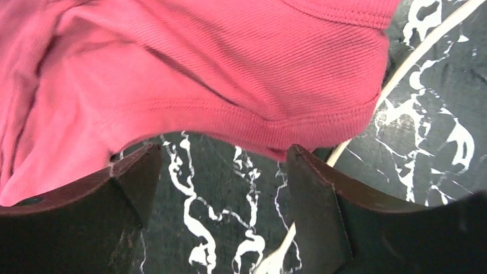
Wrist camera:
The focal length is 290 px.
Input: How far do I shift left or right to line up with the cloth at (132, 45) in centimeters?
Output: From here, 5.5 cm left.
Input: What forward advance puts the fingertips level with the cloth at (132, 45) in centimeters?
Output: The cloth at (132, 45) is 6.5 cm ahead.
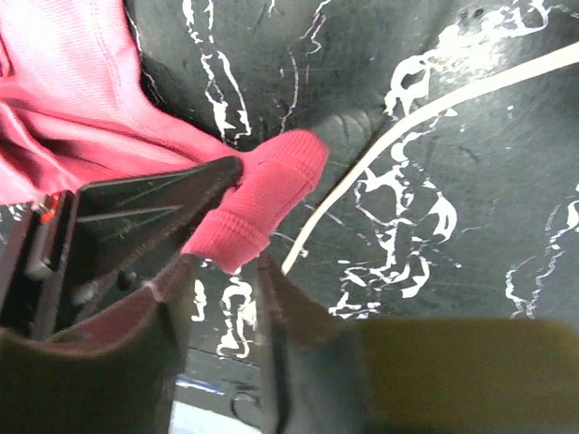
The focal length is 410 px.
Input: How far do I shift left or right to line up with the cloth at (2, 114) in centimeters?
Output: From here, 13.9 cm left.
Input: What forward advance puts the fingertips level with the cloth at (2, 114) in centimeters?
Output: The cloth at (2, 114) is 12.5 cm ahead.
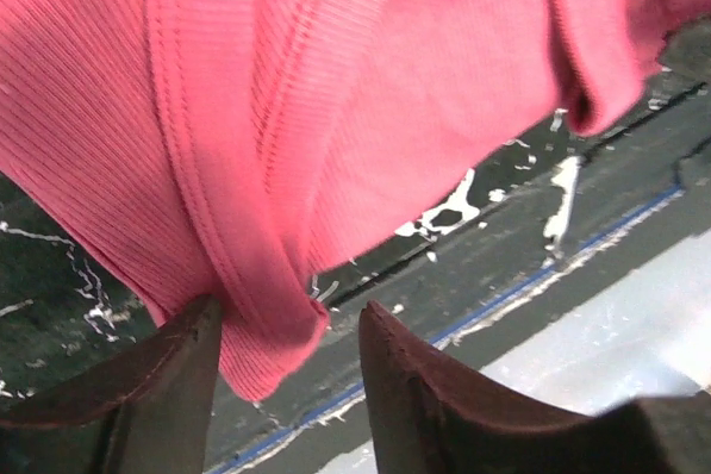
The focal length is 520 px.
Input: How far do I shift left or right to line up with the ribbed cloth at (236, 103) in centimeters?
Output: From here, 1.0 cm left.
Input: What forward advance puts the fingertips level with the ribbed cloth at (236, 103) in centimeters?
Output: The ribbed cloth at (236, 103) is 0.9 cm ahead.
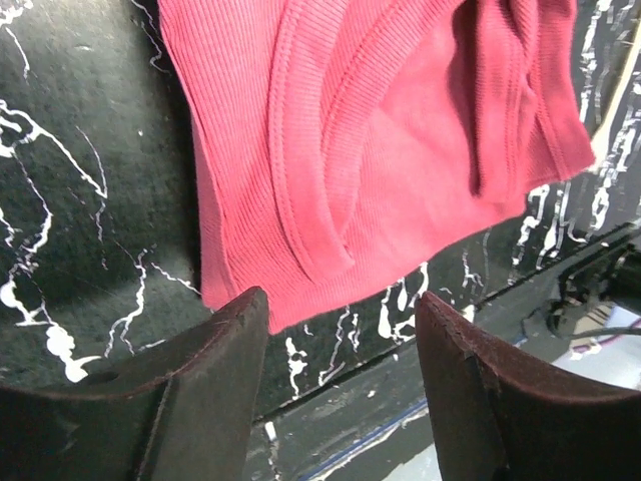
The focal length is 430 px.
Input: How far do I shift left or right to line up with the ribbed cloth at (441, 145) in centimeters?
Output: From here, 4.8 cm right.
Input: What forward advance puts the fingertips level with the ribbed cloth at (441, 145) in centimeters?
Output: The ribbed cloth at (441, 145) is 9.0 cm ahead.
